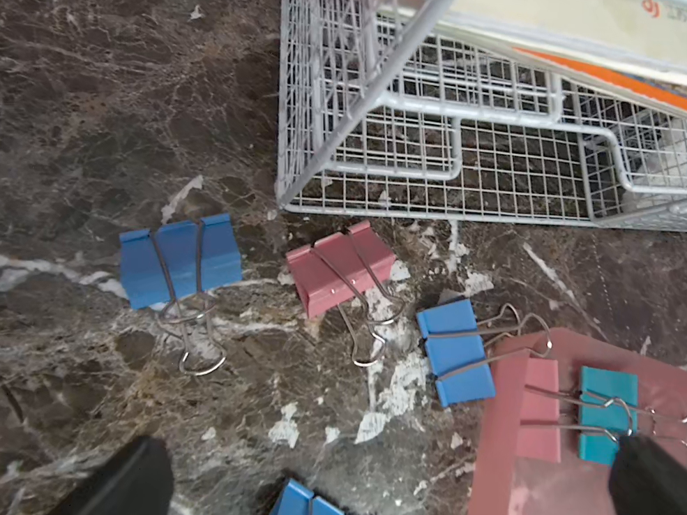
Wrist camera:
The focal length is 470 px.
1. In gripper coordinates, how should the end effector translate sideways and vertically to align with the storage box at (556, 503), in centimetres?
right by 9.8 cm, down by 18.8 cm
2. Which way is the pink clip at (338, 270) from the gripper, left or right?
left
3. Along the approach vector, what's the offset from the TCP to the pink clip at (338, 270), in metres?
0.132 m
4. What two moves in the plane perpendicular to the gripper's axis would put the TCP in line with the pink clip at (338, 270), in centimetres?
left by 2.6 cm, down by 5.0 cm
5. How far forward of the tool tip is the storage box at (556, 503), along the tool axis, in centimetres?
10.7 cm
